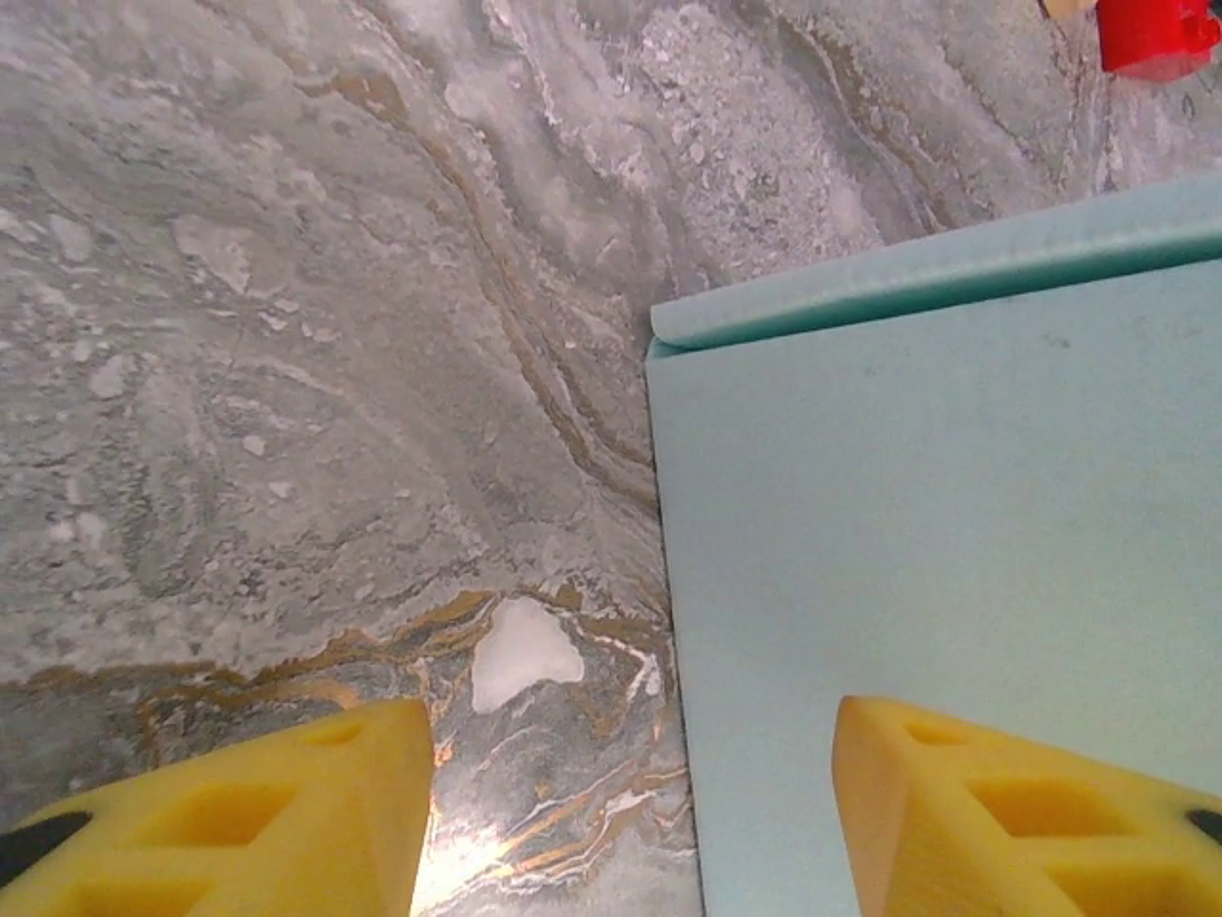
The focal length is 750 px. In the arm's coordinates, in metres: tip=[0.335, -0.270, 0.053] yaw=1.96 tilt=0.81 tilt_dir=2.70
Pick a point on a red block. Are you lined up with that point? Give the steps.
Red block: at (1156, 35)
Spot straight below the gripper: (491, 685)
Gap right in the picture ≈ 0.243 m
Gap up in the picture ≈ 0.195 m
Picture right, in the arm's axes = (cos(yaw), sin(yaw)) = (cos(1.96), sin(1.96)) = (-0.379, 0.925)
Picture up, in the arm's axes = (-sin(yaw), cos(yaw)) = (-0.925, -0.379)
Move = gap right · picture right + gap up · picture up = 0.243 · (-0.379, 0.925) + 0.195 · (-0.925, -0.379) = (-0.272, 0.151) m
New position = tip + move = (0.335, -0.270) + (-0.272, 0.151) = (0.063, -0.119) m
Length of the move = √((-0.272)² + 0.151²) = 0.311 m
Lined up (within 0.02 m)? 0.311 ≥ 0.02, so no
